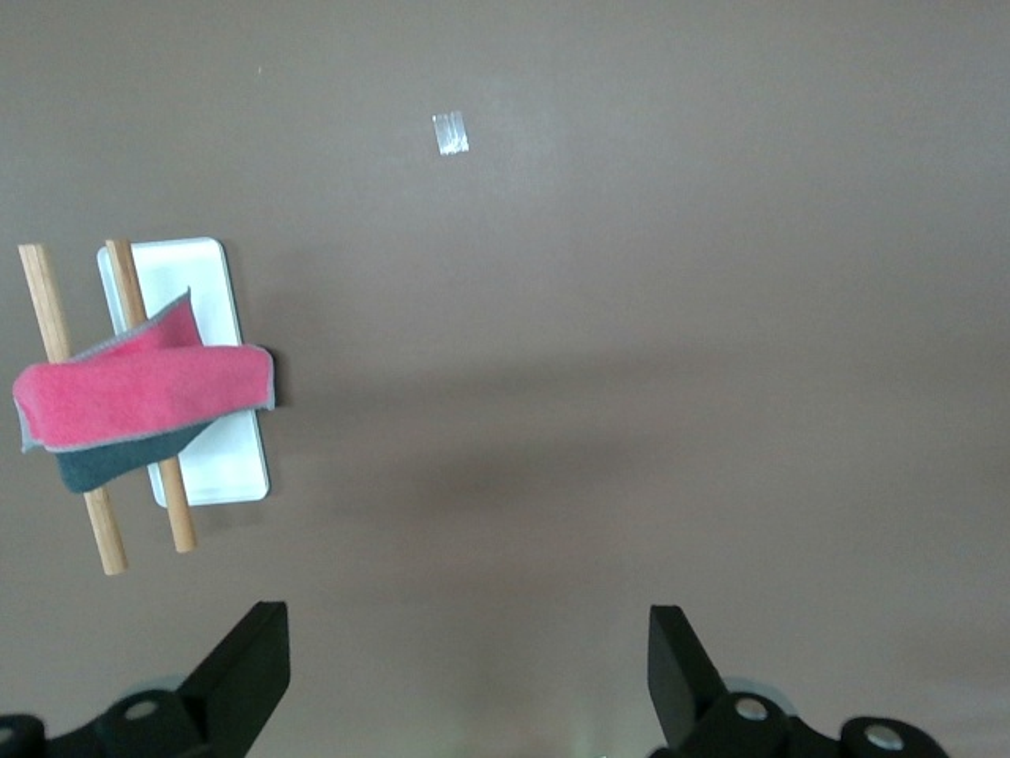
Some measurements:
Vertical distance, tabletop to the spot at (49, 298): 128 millimetres.
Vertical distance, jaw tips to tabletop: 397 millimetres.
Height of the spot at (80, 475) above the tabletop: 136 millimetres.
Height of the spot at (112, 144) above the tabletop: 0 millimetres.
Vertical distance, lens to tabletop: 542 millimetres.
